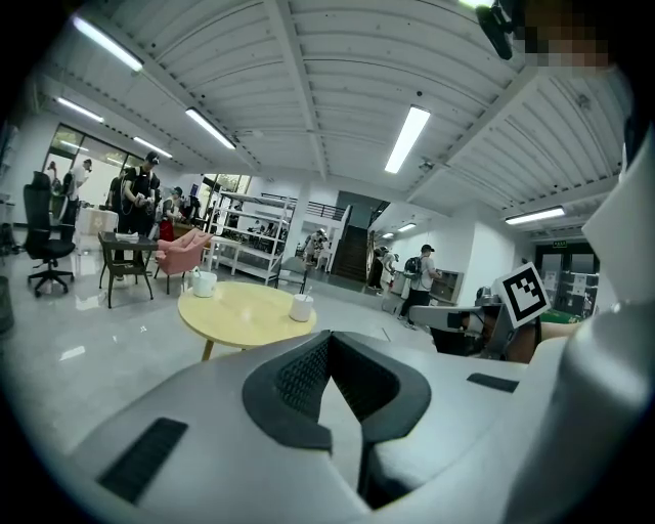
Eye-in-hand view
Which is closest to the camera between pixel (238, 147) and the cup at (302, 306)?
cup at (302, 306)
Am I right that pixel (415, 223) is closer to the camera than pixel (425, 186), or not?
Nope
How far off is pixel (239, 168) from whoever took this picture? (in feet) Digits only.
12.5
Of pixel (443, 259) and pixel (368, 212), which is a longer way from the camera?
pixel (368, 212)
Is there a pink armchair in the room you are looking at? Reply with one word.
Yes
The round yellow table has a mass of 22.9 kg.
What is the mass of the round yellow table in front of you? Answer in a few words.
22.9 kg
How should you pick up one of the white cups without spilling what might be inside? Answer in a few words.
Grip its sides gently, keep upright
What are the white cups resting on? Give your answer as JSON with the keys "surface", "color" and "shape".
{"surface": "table", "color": "yellow", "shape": "round"}
